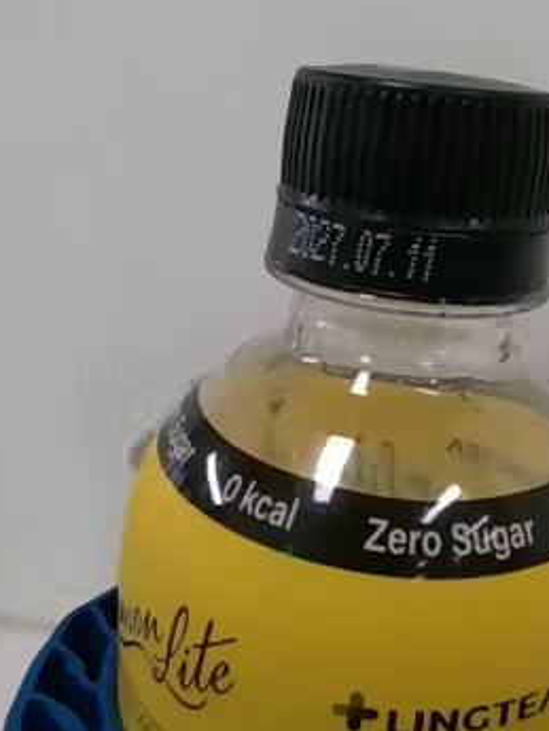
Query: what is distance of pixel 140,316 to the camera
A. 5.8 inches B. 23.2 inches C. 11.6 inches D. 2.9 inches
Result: B
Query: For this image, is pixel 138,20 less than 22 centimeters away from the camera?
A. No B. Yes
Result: A
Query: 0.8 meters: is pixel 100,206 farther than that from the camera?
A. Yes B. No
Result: B
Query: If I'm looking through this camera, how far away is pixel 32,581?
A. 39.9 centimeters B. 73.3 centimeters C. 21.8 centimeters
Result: B
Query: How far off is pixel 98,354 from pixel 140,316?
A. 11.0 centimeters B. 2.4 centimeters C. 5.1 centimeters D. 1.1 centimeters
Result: C
